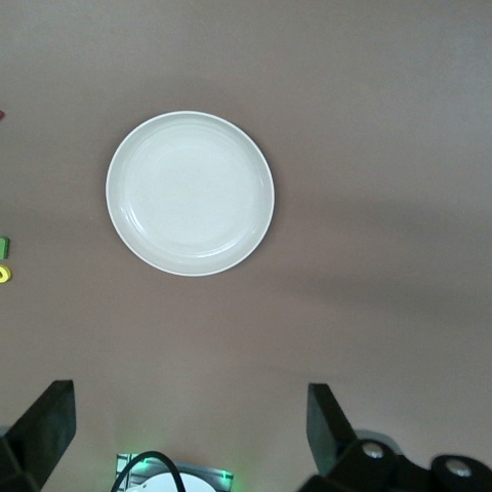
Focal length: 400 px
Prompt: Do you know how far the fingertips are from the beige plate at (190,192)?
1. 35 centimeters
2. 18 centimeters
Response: 1. 35 centimeters

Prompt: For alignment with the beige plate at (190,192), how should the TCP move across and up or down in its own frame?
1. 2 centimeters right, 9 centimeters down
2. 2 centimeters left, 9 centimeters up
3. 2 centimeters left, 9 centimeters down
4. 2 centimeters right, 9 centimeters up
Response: 2. 2 centimeters left, 9 centimeters up

